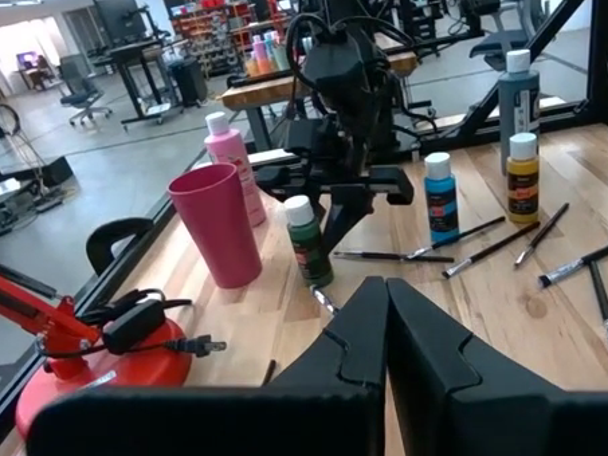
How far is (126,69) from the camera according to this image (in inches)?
212.49

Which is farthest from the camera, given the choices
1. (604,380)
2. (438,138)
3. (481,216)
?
(438,138)

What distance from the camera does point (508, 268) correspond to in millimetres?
421

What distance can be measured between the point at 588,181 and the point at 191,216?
488 mm

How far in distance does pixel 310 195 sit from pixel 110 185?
12.462 feet

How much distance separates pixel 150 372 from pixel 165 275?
21.3 centimetres

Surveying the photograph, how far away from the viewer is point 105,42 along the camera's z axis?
5.136 m

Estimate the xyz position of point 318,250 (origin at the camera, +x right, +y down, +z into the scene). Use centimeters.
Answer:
(1.7, 2.3, 46.3)

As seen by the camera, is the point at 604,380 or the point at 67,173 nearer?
the point at 604,380

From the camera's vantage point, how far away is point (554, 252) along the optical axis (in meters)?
0.422

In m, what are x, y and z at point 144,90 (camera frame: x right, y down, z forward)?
(-2.082, -1.810, 5.937)

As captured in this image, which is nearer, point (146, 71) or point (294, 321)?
point (294, 321)

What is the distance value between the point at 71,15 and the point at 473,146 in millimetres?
5645

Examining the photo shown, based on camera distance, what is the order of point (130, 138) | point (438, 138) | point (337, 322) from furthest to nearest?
point (130, 138)
point (438, 138)
point (337, 322)

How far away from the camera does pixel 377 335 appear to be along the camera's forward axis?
0.242 feet

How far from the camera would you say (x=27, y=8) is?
488.7 cm

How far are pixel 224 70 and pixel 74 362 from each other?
6.140 meters

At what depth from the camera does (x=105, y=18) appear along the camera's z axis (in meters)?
4.985

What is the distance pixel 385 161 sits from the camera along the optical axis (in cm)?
74.4

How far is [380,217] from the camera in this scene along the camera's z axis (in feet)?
1.891

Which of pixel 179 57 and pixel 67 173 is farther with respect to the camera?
pixel 179 57

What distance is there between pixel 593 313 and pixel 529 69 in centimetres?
32.8

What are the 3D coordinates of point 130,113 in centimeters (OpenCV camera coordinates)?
(-224.8, -150.3, 592.5)
